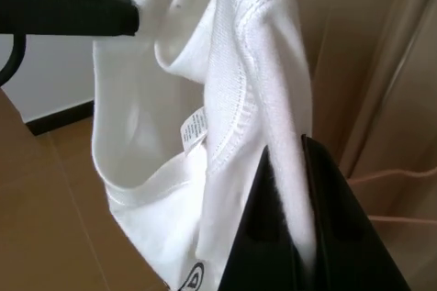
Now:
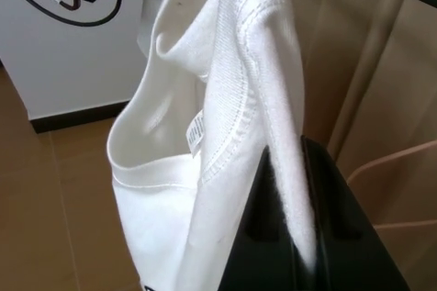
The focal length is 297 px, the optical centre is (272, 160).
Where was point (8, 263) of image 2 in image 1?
[34, 274]
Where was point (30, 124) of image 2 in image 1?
[26, 127]
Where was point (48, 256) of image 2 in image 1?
[71, 262]
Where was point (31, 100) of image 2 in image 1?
[23, 103]
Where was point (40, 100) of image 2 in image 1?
[32, 100]
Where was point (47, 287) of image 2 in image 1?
out of view
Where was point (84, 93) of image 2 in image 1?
[76, 87]
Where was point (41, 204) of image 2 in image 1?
[54, 209]
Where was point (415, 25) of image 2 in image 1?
out of view
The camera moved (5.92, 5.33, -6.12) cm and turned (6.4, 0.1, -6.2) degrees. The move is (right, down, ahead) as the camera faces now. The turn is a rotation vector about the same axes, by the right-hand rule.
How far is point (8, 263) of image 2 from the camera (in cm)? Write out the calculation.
In image 1: (34, 274)
Lens distortion: too large to triangulate
Depth: about 110.0 cm
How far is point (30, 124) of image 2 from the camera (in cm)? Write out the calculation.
In image 1: (26, 127)
Lens distortion: too large to triangulate
Depth: about 158.0 cm
